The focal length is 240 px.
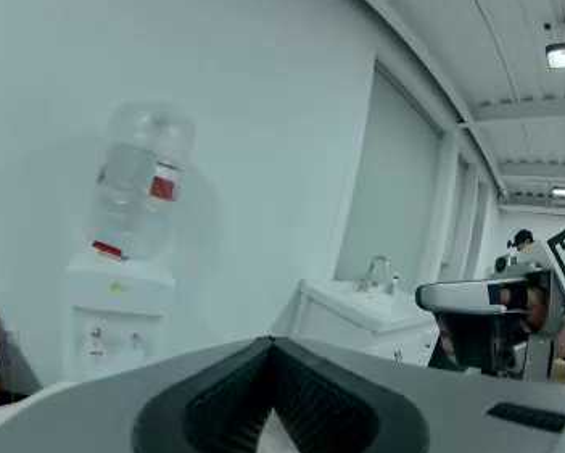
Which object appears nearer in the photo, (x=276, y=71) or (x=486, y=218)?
(x=276, y=71)

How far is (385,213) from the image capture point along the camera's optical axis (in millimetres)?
1959

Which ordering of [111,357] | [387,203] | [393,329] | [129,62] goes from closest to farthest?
[111,357]
[129,62]
[393,329]
[387,203]

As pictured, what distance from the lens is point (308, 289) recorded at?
1276 mm

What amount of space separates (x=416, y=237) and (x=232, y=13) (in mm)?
2471

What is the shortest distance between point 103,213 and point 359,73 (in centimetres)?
166.2

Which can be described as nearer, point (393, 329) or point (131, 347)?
point (131, 347)

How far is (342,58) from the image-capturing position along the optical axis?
52.18 inches

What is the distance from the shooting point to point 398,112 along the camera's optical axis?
1.98m

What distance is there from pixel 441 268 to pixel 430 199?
1.28m

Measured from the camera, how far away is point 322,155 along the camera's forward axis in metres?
1.31

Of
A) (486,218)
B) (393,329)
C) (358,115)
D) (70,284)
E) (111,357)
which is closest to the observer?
(70,284)

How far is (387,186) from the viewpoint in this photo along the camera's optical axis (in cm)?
194.2

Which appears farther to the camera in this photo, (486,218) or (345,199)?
(486,218)

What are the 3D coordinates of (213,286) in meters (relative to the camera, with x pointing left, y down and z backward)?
(0.309, 0.269, -1.043)

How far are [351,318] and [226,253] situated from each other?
0.63 meters

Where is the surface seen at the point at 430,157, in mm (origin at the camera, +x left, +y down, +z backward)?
(-1676, -772, -2449)

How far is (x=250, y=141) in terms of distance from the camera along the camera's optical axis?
3.483ft

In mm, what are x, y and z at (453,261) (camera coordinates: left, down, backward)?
(-2463, 519, -3096)

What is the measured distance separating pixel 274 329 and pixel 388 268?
4.321 feet

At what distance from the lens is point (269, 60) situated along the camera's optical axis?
1.06m

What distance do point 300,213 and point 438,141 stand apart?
242.5 cm

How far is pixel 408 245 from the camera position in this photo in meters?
2.28
